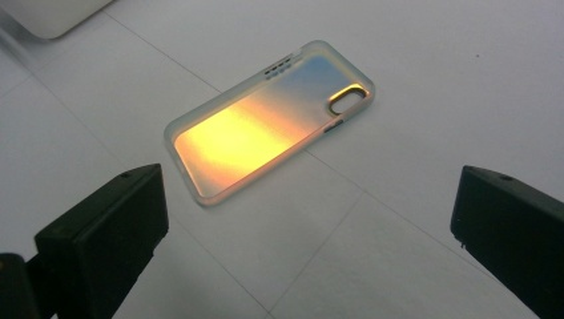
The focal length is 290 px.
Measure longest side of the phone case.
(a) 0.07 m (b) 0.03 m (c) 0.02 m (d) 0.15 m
(d)
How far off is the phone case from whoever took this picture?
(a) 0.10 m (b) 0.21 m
(b)
